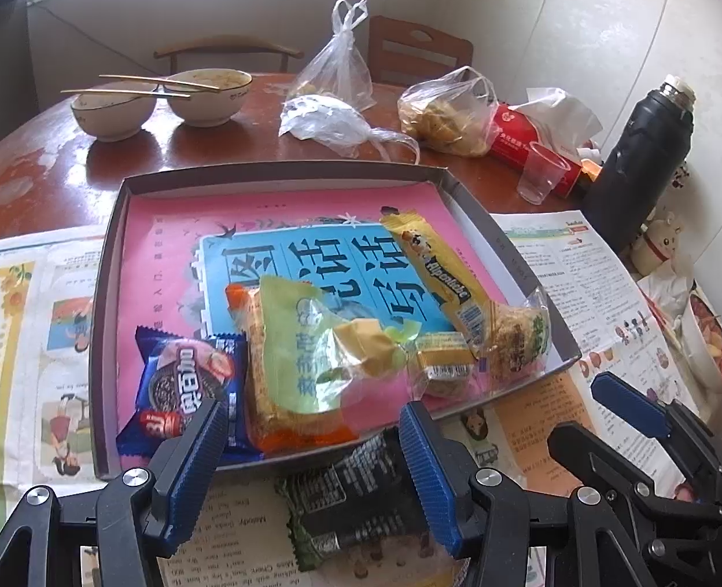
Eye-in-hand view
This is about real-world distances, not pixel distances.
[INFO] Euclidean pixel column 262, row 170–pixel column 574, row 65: 104 cm
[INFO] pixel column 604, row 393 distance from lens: 17 cm
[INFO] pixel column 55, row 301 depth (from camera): 18 cm
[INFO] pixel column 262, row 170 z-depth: 28 cm
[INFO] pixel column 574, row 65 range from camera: 75 cm
